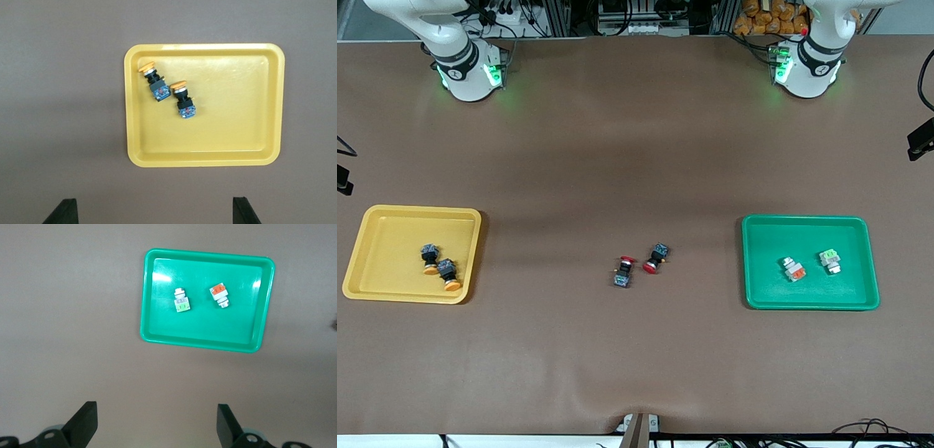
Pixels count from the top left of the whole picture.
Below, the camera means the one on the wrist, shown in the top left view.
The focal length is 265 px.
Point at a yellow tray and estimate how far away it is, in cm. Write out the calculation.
Location: (266, 105)
Edge pixels: (125, 105), (282, 105)
Apparent size = 282 - 125 = 157 px
True size ≈ 33.4 cm
Distance = focal length × true size / apparent size = 265 × 33.4 / 157 = 56.4 cm
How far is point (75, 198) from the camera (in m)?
0.62
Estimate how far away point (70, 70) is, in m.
0.57
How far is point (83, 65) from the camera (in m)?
0.57
